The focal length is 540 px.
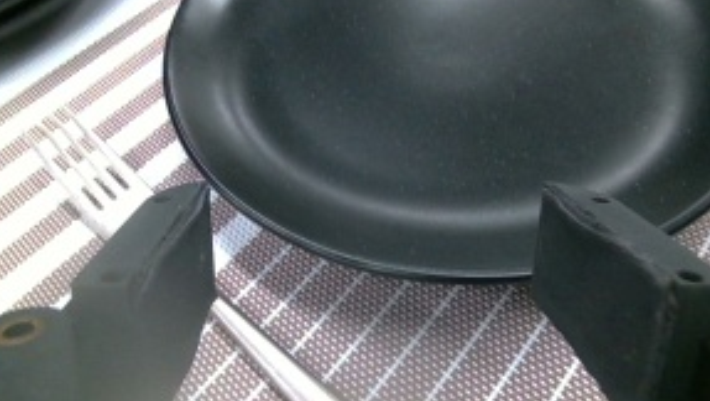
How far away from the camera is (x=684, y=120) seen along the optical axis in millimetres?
176

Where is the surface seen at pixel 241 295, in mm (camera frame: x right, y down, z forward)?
(-36, 30, 169)

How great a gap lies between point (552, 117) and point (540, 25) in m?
0.049

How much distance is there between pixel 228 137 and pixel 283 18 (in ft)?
0.243

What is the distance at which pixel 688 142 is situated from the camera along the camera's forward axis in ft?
0.555

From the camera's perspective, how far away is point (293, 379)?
153 mm

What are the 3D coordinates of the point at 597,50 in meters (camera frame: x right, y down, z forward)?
(0.091, -0.057, 0.205)

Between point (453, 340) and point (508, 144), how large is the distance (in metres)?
0.069

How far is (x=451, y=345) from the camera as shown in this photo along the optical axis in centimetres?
15.7

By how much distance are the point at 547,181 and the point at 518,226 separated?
0.078 feet

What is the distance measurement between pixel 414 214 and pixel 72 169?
0.434 ft

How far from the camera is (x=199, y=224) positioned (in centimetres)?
7.4

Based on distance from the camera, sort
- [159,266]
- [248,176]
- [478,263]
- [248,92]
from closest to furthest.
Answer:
1. [159,266]
2. [478,263]
3. [248,176]
4. [248,92]

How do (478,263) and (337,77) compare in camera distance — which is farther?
(337,77)

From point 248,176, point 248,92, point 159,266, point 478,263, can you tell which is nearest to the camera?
point 159,266

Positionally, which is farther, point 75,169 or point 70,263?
point 75,169

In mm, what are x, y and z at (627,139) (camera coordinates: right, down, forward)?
(88, -20, 177)

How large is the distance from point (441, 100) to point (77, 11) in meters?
0.188

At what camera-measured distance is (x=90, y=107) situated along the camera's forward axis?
8.64 inches

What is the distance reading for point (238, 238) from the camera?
181 millimetres

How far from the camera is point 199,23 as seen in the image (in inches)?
8.22

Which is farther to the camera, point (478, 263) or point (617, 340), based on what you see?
point (478, 263)

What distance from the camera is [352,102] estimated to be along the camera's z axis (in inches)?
7.93
